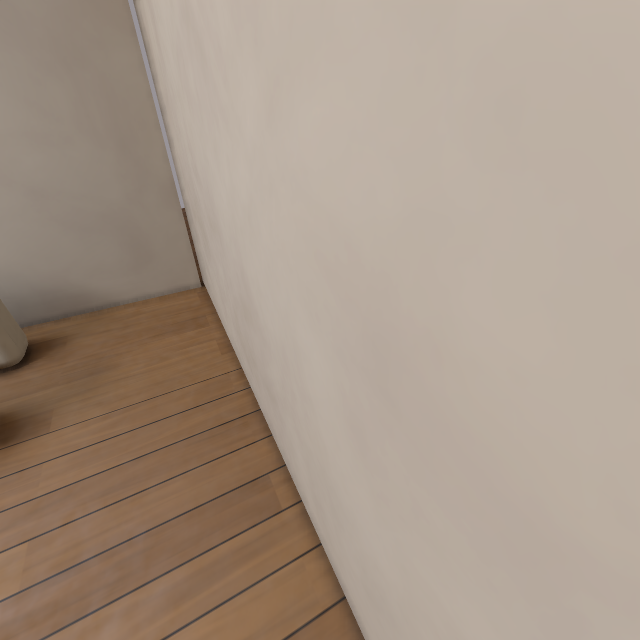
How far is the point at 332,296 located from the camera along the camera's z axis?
322mm

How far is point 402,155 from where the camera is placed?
0.184m

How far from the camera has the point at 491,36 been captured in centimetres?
12.5

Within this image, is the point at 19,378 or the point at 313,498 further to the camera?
the point at 19,378

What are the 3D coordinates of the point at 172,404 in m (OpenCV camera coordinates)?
(-0.506, 0.290, 1.083)

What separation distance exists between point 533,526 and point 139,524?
0.922 meters

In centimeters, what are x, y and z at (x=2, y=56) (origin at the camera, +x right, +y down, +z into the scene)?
(-101.1, -83.9, 100.7)

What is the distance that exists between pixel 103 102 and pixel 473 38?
1.515m

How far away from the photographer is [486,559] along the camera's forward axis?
0.714 ft

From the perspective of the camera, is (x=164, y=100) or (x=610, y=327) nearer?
(x=610, y=327)

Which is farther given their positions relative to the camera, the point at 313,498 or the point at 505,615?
the point at 313,498

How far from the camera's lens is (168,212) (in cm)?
145.9

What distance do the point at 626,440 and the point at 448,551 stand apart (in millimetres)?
198

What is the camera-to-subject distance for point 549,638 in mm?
186

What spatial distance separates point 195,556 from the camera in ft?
2.400

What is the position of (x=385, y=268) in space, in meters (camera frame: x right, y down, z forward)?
(0.047, -0.037, 0.229)

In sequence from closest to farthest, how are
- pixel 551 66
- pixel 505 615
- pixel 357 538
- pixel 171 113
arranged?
pixel 551 66 → pixel 505 615 → pixel 357 538 → pixel 171 113

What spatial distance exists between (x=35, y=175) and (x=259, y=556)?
150.3 centimetres

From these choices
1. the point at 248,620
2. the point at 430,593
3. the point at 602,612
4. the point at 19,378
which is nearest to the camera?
the point at 602,612

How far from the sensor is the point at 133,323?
4.779 ft

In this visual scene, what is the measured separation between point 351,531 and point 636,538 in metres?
0.448

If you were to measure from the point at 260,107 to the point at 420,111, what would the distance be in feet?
0.845

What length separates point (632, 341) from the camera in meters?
0.112
